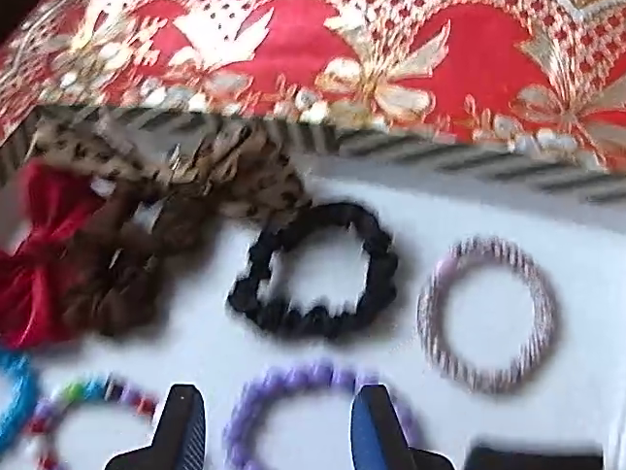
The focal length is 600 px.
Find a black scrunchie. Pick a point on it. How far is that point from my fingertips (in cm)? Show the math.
Where the fingertips would meet: at (272, 418), depth: about 12.9 cm
Black scrunchie: at (275, 316), depth: about 23.5 cm
Ahead = object depth - fingertip depth = 23.5 - 12.9 = 10.6 cm
Right of the fingertips: about 0.2 cm
Down from the fingertips: about -1.2 cm
Straight-line distance = sqrt(ahead^2 + right^2 + down^2) = sqrt(10.6^2 + 0.2^2 + (-1.2)^2) = 10.7 cm
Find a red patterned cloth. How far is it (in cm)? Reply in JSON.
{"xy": [614, 13], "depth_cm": 26.2}
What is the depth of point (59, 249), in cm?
27.6
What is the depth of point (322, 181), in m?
0.277
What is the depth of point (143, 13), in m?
0.392
